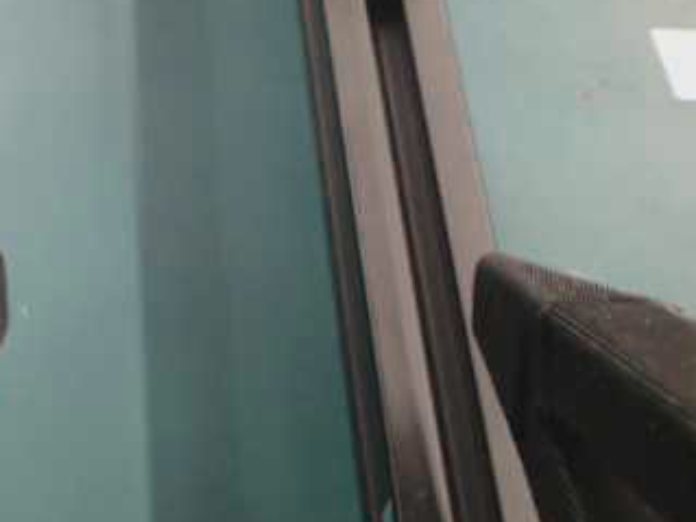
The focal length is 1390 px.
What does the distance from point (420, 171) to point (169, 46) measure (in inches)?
2.77

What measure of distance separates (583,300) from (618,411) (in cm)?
1.8

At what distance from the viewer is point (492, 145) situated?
0.833 ft

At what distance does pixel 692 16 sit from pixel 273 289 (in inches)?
4.33

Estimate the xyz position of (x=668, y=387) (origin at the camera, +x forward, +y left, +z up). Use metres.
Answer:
(0.116, -0.026, -0.010)

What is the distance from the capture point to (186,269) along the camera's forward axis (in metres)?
0.227

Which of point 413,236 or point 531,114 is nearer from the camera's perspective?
point 413,236

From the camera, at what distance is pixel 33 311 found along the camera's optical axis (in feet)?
0.714

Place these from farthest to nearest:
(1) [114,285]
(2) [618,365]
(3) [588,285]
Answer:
(1) [114,285] → (3) [588,285] → (2) [618,365]

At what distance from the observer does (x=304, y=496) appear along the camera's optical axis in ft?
0.684

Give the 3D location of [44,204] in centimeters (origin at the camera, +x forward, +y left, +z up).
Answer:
(23.0, 5.1, 0.9)

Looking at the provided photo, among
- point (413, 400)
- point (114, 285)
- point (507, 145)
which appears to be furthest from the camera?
point (507, 145)

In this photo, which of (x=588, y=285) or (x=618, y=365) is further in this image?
(x=588, y=285)

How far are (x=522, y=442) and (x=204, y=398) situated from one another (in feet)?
0.239

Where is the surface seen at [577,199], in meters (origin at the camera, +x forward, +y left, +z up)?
(0.250, -0.040, 0.011)

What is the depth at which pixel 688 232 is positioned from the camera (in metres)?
0.250

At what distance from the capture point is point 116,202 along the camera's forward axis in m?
0.232

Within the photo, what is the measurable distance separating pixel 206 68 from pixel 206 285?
4.7 cm

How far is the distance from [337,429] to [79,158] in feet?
0.214

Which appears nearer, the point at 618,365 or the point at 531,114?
the point at 618,365

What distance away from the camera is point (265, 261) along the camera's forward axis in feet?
0.757

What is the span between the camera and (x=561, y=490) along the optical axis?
14.3 centimetres

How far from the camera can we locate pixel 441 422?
0.182 meters
